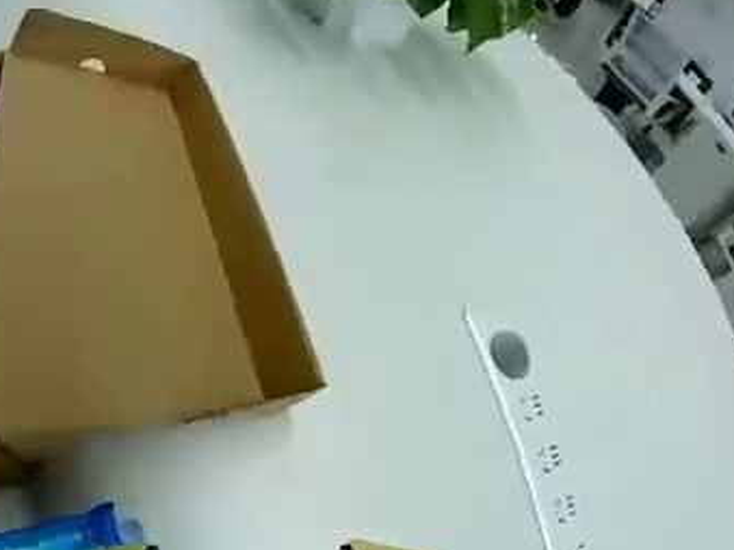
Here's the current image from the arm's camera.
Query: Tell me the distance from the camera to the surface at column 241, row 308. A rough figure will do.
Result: about 26 centimetres
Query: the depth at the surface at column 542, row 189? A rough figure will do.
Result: about 50 centimetres
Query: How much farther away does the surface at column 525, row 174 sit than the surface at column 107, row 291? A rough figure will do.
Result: about 31 centimetres
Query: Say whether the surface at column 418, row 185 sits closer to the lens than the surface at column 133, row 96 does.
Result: no
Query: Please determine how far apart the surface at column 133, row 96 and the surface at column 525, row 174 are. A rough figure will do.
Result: about 41 centimetres
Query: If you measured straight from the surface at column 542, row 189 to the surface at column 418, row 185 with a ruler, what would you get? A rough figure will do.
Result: about 18 centimetres
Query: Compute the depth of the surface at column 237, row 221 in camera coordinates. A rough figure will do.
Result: about 28 centimetres
